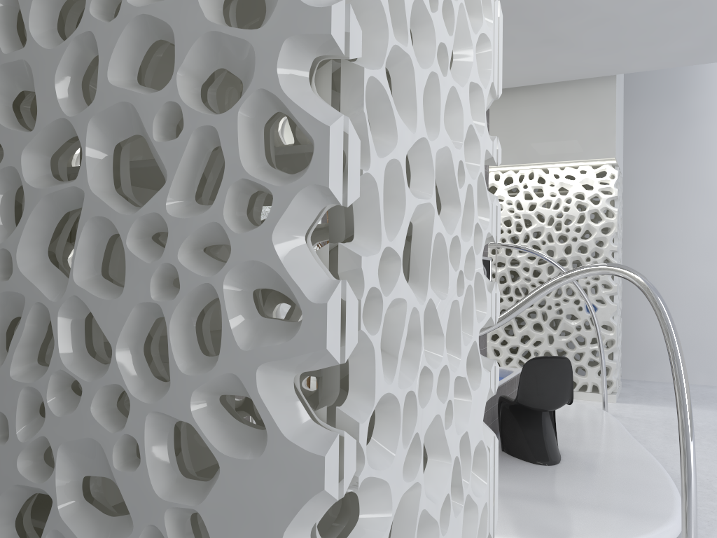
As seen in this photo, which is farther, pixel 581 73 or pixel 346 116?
pixel 581 73

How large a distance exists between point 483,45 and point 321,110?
1.15 metres

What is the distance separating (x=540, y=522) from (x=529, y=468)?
105 cm

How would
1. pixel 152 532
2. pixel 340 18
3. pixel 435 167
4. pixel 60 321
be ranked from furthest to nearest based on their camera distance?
pixel 435 167 > pixel 60 321 > pixel 152 532 > pixel 340 18

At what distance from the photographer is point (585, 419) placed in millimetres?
6377

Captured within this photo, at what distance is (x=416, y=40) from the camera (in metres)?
1.54

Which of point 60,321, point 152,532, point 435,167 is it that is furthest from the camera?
point 435,167

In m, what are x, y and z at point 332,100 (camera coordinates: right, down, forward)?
(-0.05, -0.33, 1.23)

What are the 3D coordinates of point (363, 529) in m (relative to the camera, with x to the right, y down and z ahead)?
(0.01, 0.53, 1.26)

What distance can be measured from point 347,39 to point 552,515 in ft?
11.2

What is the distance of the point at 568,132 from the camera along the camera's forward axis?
7.98 m

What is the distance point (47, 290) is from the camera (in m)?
1.37

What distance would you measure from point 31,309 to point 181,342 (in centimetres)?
42

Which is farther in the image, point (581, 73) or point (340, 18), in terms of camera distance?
point (581, 73)

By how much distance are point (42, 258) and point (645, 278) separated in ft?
8.16

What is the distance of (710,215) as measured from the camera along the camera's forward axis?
9563 mm

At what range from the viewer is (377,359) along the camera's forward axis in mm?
1232

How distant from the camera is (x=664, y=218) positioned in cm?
984

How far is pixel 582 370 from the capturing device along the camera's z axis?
10.3 m

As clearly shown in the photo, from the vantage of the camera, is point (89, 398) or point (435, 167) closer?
point (89, 398)

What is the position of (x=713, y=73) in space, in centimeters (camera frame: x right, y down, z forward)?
(548, -302, 958)

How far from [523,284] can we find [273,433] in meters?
7.88

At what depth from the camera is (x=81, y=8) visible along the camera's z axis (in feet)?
4.87
